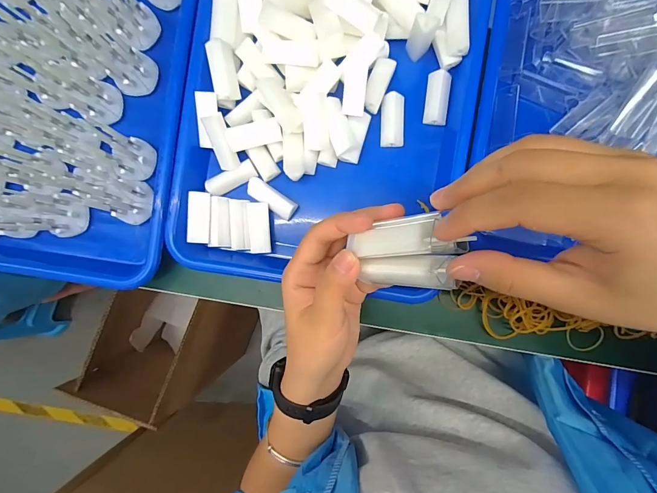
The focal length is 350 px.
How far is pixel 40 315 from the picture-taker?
3.243 feet

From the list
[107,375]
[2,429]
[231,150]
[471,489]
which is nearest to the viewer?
[471,489]

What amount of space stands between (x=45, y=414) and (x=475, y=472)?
134.3 cm

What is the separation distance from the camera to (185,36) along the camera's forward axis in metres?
0.317

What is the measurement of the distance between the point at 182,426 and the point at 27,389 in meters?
0.646

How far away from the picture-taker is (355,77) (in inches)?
11.59

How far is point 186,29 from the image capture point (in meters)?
0.317

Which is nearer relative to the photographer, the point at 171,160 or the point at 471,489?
the point at 471,489

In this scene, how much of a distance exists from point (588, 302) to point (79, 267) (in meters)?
0.390

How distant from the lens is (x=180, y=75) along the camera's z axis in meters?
0.314

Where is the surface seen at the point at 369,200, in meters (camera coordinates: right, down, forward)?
(0.041, -0.043, 0.330)

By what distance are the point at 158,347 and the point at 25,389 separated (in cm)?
59.0

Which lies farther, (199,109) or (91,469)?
(91,469)

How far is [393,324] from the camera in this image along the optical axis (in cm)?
33.3

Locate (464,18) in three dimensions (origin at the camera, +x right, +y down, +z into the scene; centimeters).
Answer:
(11.8, -19.4, 29.6)

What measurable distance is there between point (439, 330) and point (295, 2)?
321mm

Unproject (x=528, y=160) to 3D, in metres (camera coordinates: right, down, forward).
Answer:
(0.088, -0.037, 0.146)

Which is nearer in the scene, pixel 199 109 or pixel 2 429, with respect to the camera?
pixel 199 109

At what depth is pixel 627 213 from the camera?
0.389 ft

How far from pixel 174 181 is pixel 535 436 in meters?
0.380

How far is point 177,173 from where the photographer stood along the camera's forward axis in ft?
1.034

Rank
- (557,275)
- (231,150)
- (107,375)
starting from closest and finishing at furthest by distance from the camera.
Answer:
(557,275) < (231,150) < (107,375)

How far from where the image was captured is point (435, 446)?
0.870 ft
